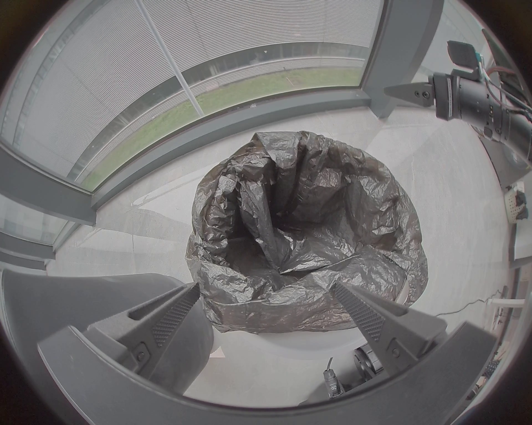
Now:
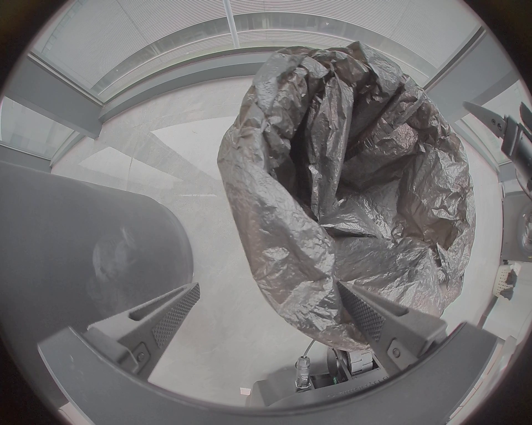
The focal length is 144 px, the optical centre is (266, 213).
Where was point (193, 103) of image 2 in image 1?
[173, 175]
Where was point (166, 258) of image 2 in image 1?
[186, 315]
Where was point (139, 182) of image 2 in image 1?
[146, 254]
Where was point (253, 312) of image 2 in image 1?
[273, 343]
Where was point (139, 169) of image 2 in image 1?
[143, 243]
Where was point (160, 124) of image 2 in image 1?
[150, 200]
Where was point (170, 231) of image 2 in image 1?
hidden
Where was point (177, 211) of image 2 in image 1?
[185, 273]
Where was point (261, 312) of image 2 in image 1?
[281, 341]
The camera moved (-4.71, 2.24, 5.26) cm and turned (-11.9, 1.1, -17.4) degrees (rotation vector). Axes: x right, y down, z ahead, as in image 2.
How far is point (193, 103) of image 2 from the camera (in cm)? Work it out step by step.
In image 1: (173, 175)
Lens distortion: too large to triangulate
Depth ≈ 33.5 cm
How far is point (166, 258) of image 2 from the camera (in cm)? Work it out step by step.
In image 1: (186, 315)
Lens distortion: too large to triangulate
Depth ≈ 21.2 cm
